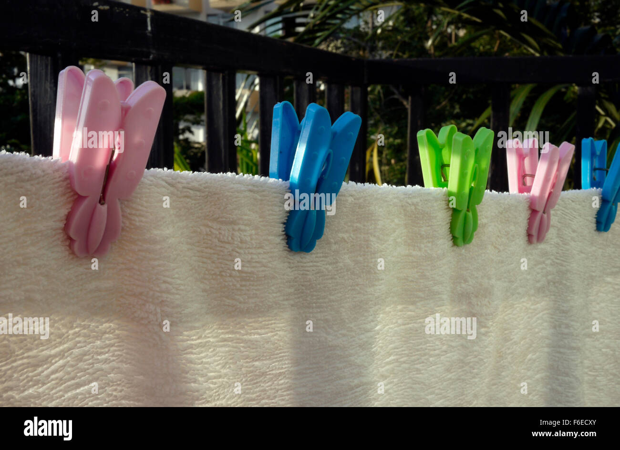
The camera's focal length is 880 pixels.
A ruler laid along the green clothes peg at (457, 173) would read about 6.7 cm.
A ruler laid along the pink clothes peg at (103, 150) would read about 7.6 cm.
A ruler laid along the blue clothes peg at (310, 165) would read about 7.3 cm.
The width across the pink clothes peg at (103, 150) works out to 4.0 cm.
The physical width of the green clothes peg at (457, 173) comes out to 3.7 cm.
